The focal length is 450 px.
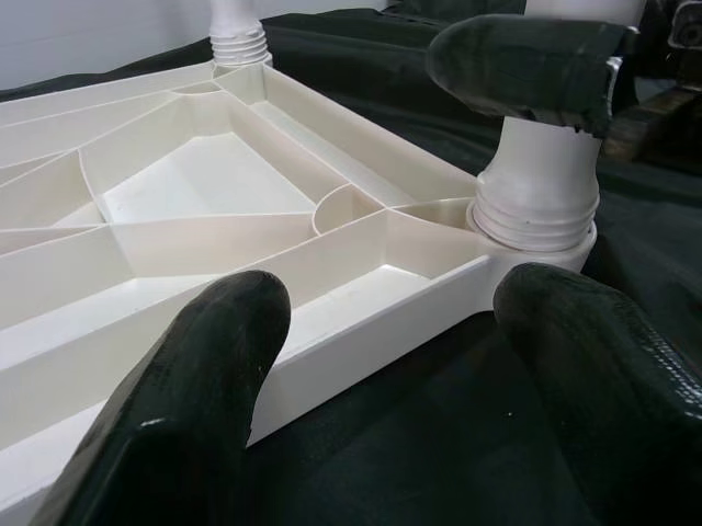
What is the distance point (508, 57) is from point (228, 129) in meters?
0.210

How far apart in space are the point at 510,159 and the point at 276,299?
0.082 m

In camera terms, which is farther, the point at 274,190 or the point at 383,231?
the point at 274,190

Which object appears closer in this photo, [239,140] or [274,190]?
[274,190]

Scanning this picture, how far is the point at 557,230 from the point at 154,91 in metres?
0.264

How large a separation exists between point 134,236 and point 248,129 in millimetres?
119

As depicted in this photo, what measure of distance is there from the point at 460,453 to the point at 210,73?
0.289m

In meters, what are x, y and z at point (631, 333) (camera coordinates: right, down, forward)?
(0.039, 0.009, 0.062)

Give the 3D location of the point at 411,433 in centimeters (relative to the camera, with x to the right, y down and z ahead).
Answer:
(1.6, 4.4, 12.1)

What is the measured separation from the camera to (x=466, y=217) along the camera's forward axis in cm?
14.5

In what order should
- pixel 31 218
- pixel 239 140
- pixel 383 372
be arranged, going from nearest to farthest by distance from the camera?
pixel 383 372 → pixel 31 218 → pixel 239 140

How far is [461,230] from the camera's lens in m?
0.138

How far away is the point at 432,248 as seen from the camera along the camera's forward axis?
14.8cm

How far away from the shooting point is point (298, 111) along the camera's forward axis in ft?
0.894

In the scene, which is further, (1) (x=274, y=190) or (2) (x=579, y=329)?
(1) (x=274, y=190)

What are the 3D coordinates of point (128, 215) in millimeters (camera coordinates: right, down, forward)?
(-102, -25, 202)

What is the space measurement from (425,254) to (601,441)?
0.095 metres

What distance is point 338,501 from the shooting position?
0.357 feet

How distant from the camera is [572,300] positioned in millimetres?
71

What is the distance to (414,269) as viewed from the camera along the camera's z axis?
15.7 cm

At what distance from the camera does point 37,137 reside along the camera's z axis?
23.1 centimetres

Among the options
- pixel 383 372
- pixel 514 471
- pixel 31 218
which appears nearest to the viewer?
pixel 514 471

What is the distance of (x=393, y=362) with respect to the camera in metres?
0.138
